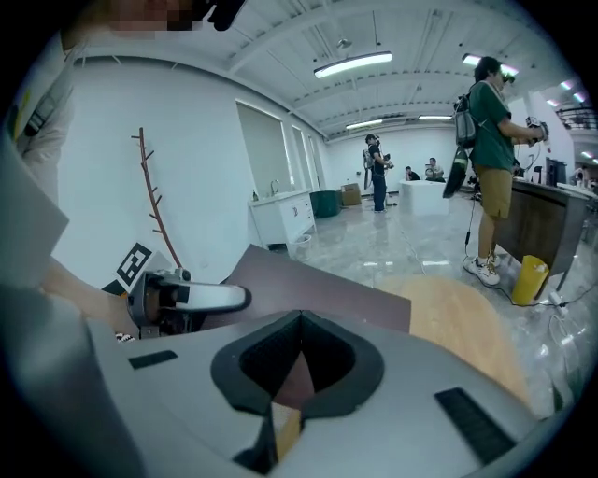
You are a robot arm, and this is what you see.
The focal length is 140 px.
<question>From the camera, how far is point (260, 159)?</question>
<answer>Its depth is about 205.7cm.</answer>
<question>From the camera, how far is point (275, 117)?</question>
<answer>Its depth is about 234.9cm.</answer>
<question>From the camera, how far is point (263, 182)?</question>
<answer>Its depth is about 211.5cm.</answer>
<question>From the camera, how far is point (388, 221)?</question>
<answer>Its depth is about 224.8cm.</answer>
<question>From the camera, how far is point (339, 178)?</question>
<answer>Its depth is about 510.1cm.</answer>
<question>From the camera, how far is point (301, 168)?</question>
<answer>Its depth is about 319.8cm.</answer>
